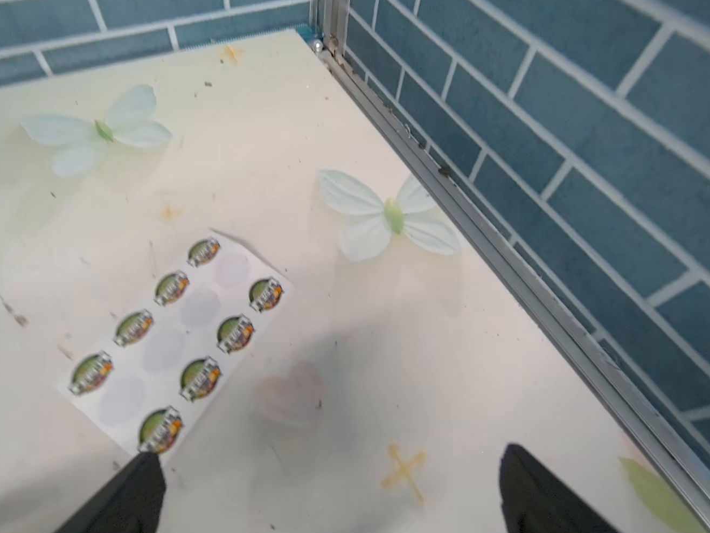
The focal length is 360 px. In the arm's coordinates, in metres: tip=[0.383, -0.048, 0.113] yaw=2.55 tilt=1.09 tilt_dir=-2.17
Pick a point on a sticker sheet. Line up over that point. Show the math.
Sticker sheet: pixel (178, 346)
Where the gripper would land: (315, 497)
Offset right in the picture ≈ -0.080 m
Offset up in the picture ≈ 0.068 m
Picture right, in the arm's axes = (cos(yaw), sin(yaw)) = (cos(2.55), sin(2.55)) = (-0.830, 0.558)
Picture up, in the arm's axes = (-sin(yaw), cos(yaw)) = (-0.558, -0.830)
Move = offset right * picture right + offset up * picture up = -0.080 * (-0.830, 0.558) + 0.068 * (-0.558, -0.830) = (0.028, -0.101) m
Target = tip + move = (0.383, -0.048) + (0.028, -0.101) = (0.411, -0.149) m
Length of the move = sqrt(0.028^2 + (-0.101)^2) = 0.105 m
Lined up before moving (within 0.02 m)? 0.105 >= 0.02, so no
